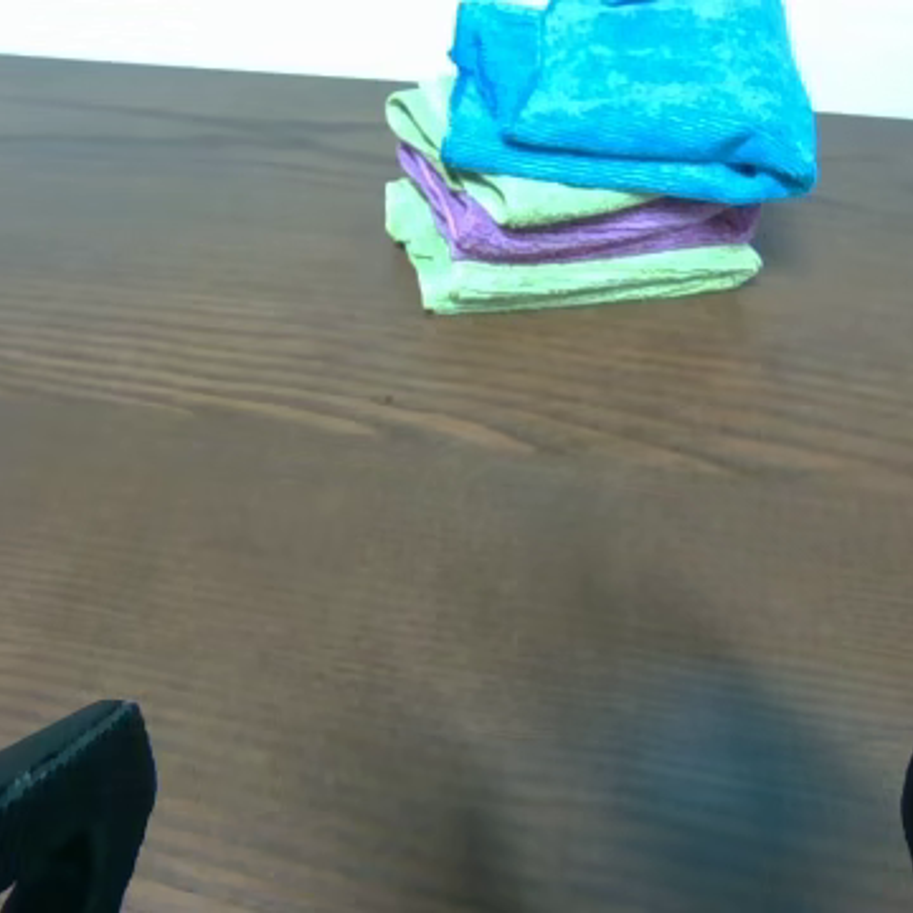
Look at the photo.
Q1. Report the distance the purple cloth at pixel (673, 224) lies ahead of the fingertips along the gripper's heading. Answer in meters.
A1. About 0.297 m

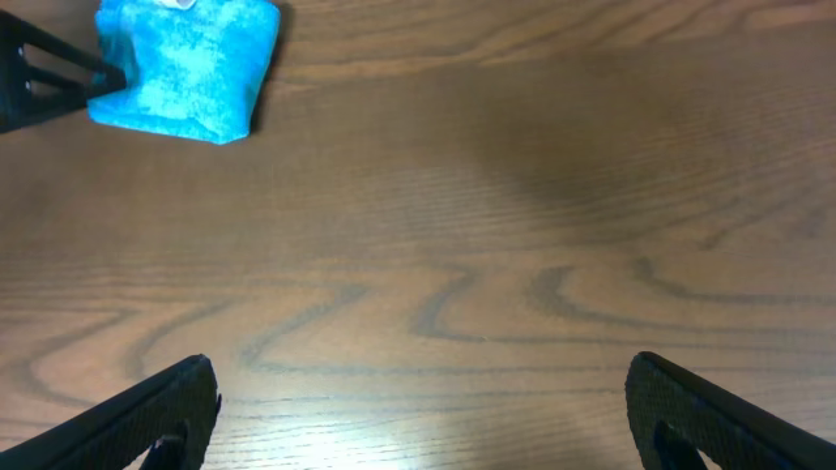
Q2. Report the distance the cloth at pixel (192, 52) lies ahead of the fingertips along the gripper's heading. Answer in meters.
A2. About 0.299 m

